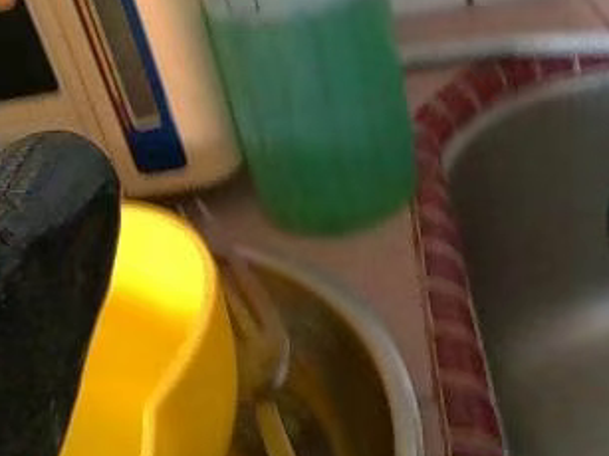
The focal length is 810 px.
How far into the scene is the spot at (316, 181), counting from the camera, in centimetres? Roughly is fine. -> The spot at (316, 181) has a depth from the camera of 27 centimetres.
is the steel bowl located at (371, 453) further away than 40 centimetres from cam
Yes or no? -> no
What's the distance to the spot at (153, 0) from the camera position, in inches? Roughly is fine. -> The depth of the spot at (153, 0) is 10 inches.
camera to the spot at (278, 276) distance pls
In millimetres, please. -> The camera sees the spot at (278, 276) at a depth of 225 millimetres.
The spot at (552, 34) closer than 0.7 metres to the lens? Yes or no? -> yes
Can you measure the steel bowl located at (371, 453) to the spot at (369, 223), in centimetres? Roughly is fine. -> The distance separating the steel bowl located at (371, 453) and the spot at (369, 223) is roughly 11 centimetres.
